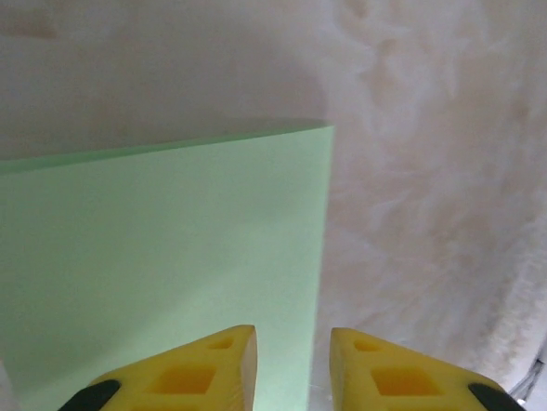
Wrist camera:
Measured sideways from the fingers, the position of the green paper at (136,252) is 1.6 inches left.
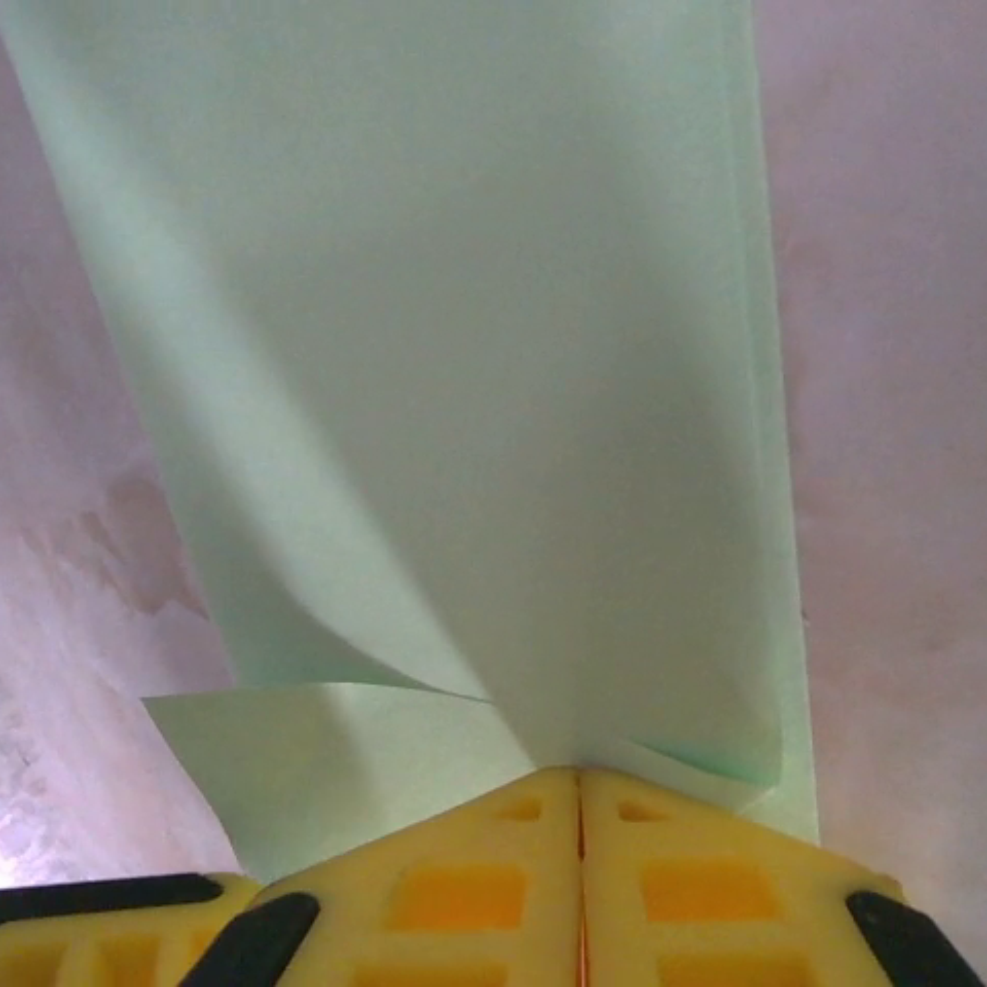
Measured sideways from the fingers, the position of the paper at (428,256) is 0.6 inches left.
